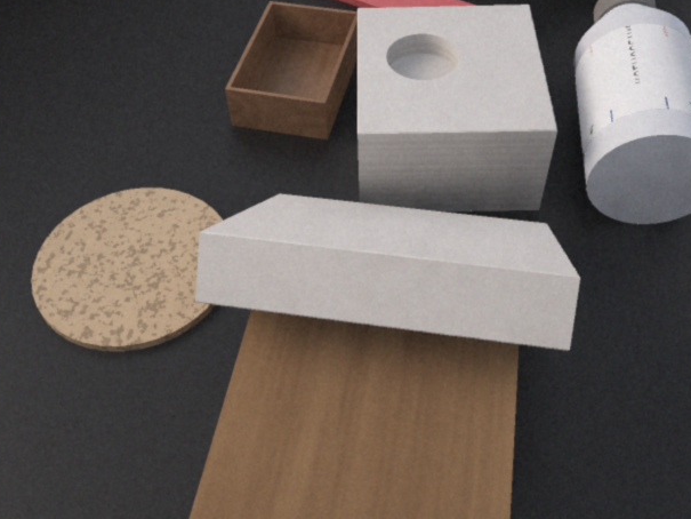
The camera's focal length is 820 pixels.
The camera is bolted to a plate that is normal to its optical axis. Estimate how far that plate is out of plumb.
About 52 deg

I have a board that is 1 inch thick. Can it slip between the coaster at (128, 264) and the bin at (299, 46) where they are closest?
Yes

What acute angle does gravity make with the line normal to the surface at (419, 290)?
About 49 deg

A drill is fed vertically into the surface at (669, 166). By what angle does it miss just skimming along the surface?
About 0 deg

